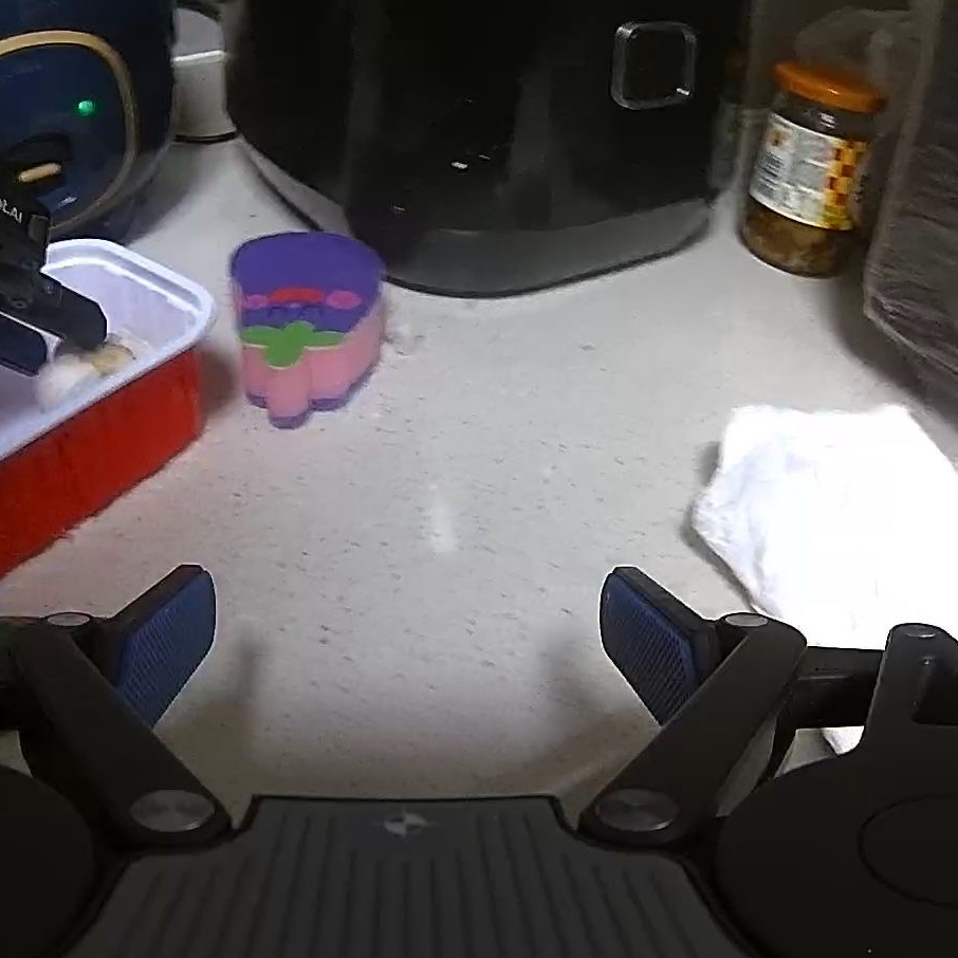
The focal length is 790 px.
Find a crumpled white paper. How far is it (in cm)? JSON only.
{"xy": [859, 512], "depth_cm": 23.0}
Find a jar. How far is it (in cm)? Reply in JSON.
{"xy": [816, 164], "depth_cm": 37.8}
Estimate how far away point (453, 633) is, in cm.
23.3
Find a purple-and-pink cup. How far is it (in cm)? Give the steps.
Position in the image: (309, 323)
Opposite edges: (238, 335), (386, 320)
Size in the image = √((386 − 238)² + (335 − 320)²) = 149 px
Actual size ≈ 6.3 cm
Depth = focal length × actual size / size in the image = 790 × 6.3 / 149 = 33.4 cm
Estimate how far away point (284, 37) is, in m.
0.372
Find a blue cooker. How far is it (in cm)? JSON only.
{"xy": [3, 67], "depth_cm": 31.7}
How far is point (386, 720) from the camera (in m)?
0.209
